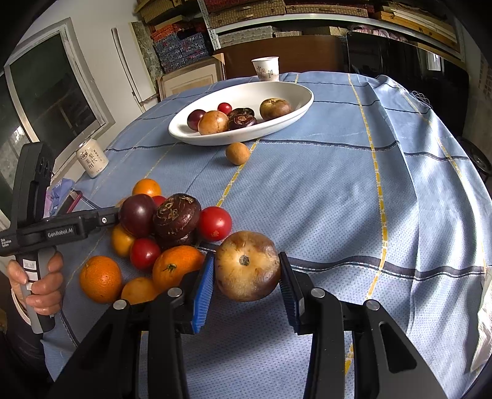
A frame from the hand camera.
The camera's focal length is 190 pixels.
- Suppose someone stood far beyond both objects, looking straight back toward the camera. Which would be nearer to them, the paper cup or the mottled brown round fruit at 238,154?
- the paper cup
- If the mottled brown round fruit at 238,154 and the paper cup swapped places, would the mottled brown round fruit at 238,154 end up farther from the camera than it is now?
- yes
